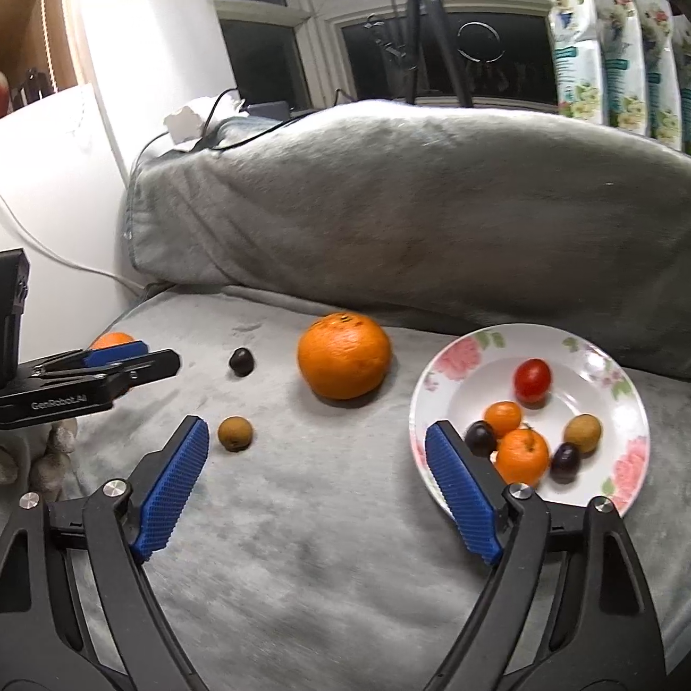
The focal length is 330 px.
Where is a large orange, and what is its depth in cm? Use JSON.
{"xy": [345, 351], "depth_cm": 23.0}
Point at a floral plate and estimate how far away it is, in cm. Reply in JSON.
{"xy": [470, 375], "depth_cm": 22.4}
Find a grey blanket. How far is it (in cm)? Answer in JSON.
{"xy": [313, 565], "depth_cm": 16.0}
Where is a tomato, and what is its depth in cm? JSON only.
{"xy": [531, 380], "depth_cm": 19.3}
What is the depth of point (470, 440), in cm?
17.7
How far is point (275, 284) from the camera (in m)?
0.387
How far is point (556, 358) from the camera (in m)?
0.207
